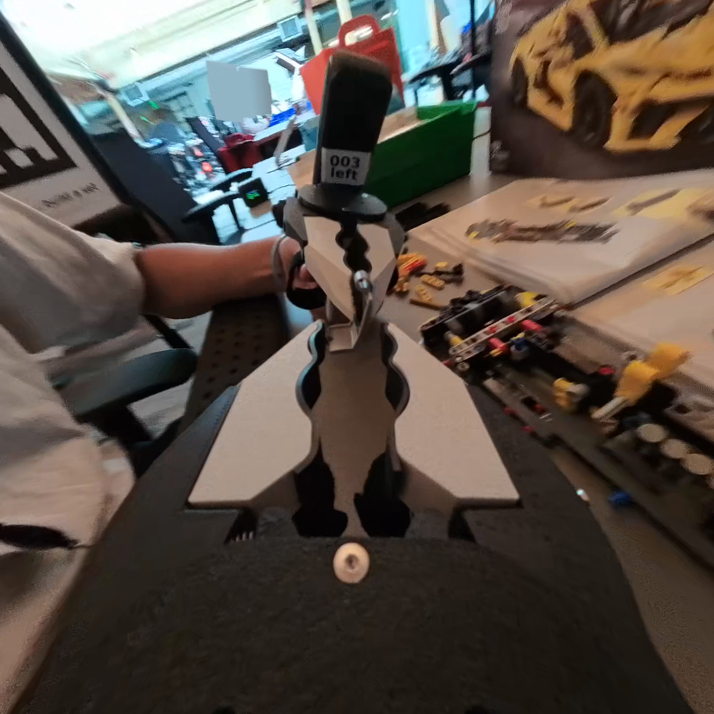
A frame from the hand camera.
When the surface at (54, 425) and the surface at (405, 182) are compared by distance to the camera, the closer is the surface at (54, 425).
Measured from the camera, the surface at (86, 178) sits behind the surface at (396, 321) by 20.6 cm.
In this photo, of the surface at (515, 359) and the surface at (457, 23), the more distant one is the surface at (457, 23).
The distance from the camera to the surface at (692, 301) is 21.0 cm.
